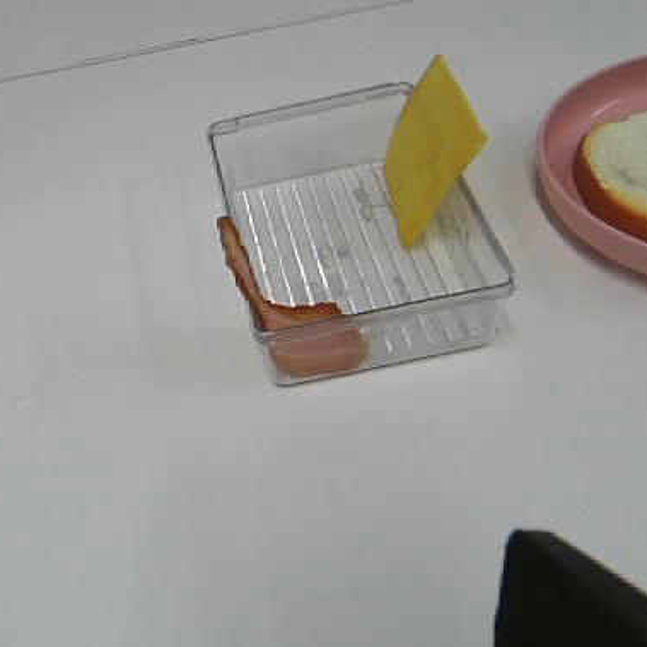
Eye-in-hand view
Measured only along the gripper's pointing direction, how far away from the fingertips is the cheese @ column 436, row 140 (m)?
Approximately 0.398m.
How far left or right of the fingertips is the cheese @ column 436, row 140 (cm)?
Estimate: 13.1cm right.
